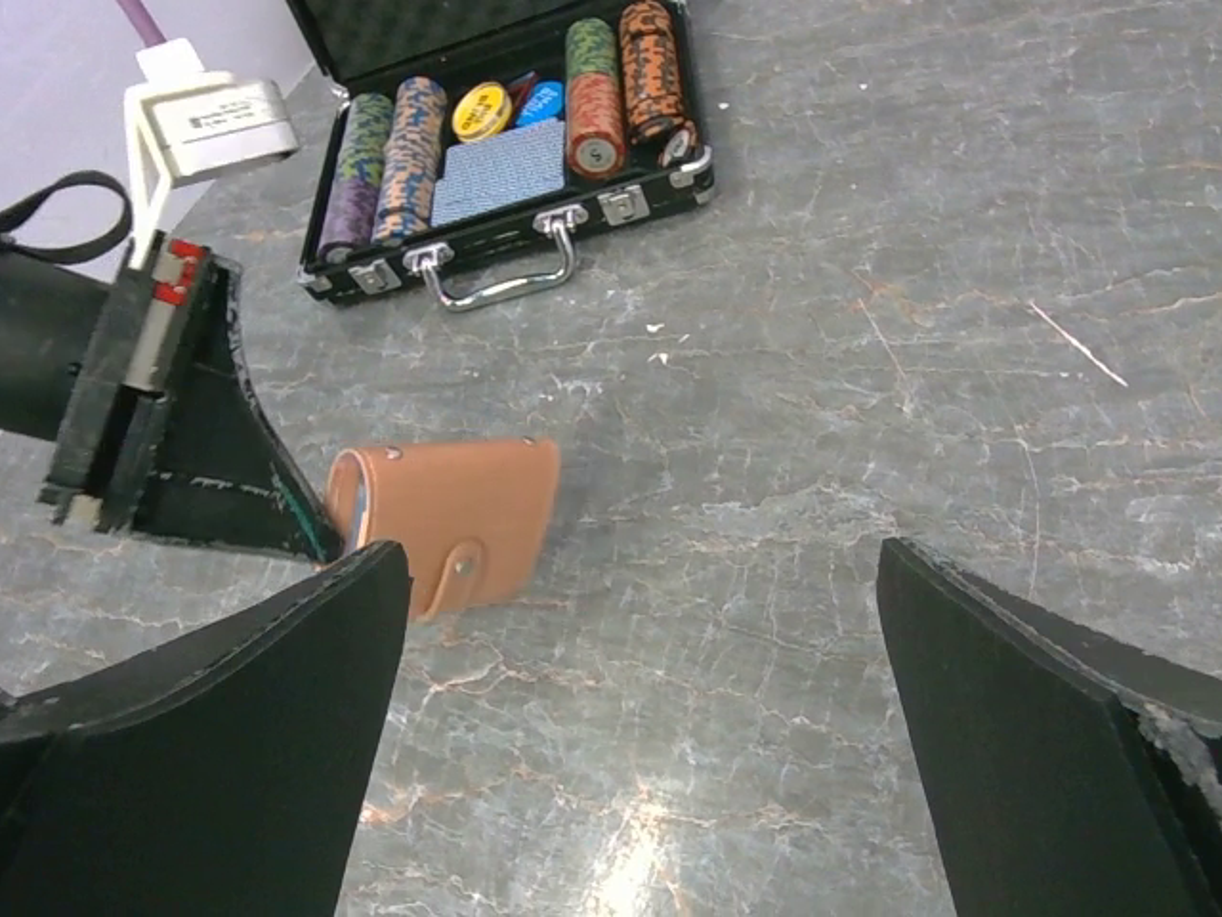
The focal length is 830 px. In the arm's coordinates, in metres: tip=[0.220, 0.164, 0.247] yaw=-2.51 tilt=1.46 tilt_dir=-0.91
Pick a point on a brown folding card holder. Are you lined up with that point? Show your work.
Brown folding card holder: at (453, 497)
Going straight down, the gripper lands at: (812, 800)
Error right in the image ≈ -0.122 m
Error up in the image ≈ 0.106 m
Image right, in the arm's axes = (cos(yaw), sin(yaw)) = (cos(-2.51), sin(-2.51)) = (-0.807, -0.590)
Image up, in the arm's axes = (-sin(yaw), cos(yaw)) = (0.590, -0.807)
Move = error right × image right + error up × image up = -0.122 × (-0.807, -0.590) + 0.106 × (0.590, -0.807) = (0.161, -0.014) m
Target = tip + move = (0.220, 0.164) + (0.161, -0.014) = (0.381, 0.150) m
Distance to move = √(0.161² + (-0.014)²) = 0.162 m
Lined up (within 0.02 m)? 0.162 ≥ 0.02, so no
